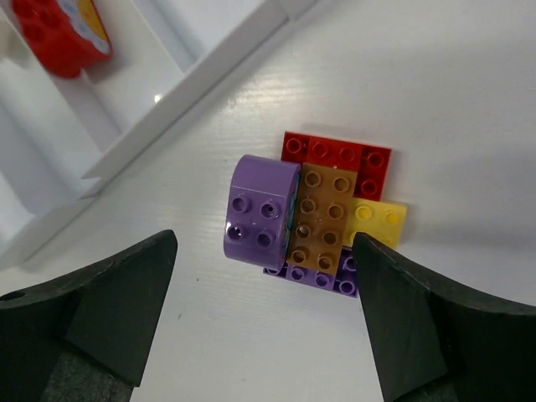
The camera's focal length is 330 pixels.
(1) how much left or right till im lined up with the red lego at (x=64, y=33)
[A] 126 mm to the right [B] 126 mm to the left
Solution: B
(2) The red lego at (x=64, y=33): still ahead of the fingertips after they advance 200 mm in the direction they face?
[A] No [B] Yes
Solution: A
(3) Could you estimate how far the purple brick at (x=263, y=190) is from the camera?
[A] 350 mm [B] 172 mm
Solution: B
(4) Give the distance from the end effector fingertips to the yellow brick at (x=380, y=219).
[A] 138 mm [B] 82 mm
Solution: B
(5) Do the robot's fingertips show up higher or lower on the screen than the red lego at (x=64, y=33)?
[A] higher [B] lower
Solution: B
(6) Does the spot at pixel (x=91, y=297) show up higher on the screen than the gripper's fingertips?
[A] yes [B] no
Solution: B
